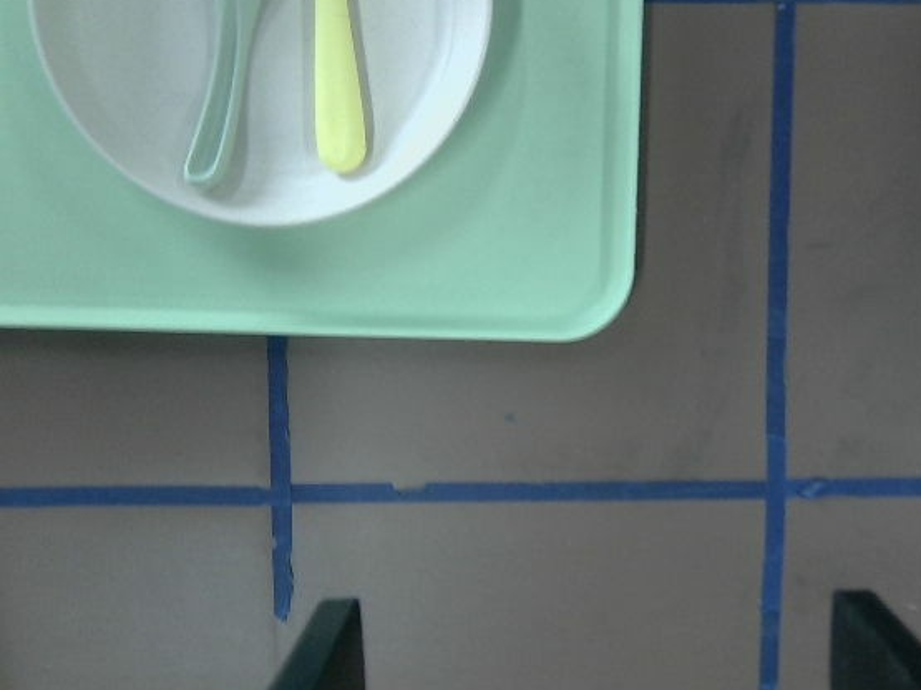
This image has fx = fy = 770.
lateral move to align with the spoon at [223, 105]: 15.9 centimetres to the left.
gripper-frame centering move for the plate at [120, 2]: 20.2 centimetres to the left; 18.9 centimetres up.
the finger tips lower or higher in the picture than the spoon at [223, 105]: Lower.
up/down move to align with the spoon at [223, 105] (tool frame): 14.4 centimetres up.
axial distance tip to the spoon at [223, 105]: 21.3 centimetres.
